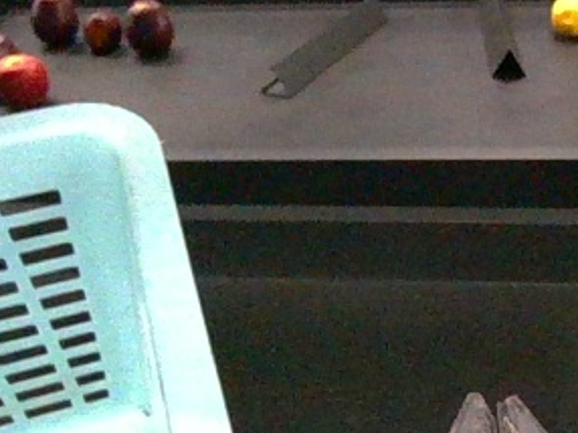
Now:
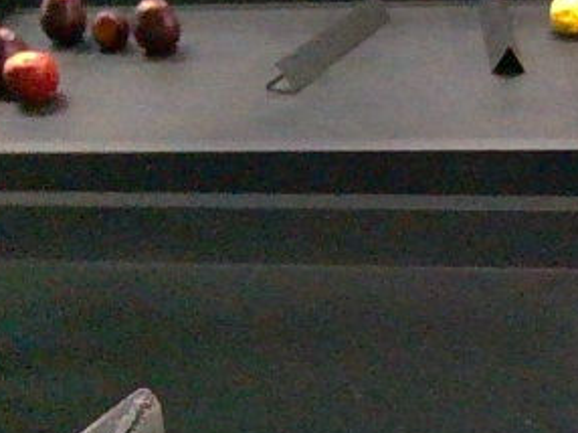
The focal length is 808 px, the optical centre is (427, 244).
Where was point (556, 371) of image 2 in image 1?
[559, 391]
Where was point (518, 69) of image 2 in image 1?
[519, 74]
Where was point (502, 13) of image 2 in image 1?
[502, 15]
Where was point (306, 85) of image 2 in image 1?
[301, 90]
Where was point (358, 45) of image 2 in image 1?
[356, 48]
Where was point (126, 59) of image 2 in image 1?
[118, 62]
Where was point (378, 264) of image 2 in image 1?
[375, 277]
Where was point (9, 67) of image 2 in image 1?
out of view
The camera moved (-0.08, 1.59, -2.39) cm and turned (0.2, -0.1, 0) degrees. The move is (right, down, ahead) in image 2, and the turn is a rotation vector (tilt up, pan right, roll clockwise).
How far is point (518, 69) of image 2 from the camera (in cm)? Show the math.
In image 1: (519, 74)
Lens distortion: small
With the camera's turn undone = (519, 74) rotated by (-0.2, 0.1, 0) degrees = (520, 77)
Parallax in y = 77 - 69 = 8 px, too small to triangulate
Depth by eye ≈ 123.0 cm
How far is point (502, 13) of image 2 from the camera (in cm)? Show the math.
In image 1: (502, 15)
Lens distortion: small
With the camera's turn undone = (502, 15) rotated by (-0.2, 0.1, 0) degrees = (503, 18)
Parallax in y = 18 - 13 = 5 px, too small to triangulate
Depth by eye ≈ 134.1 cm
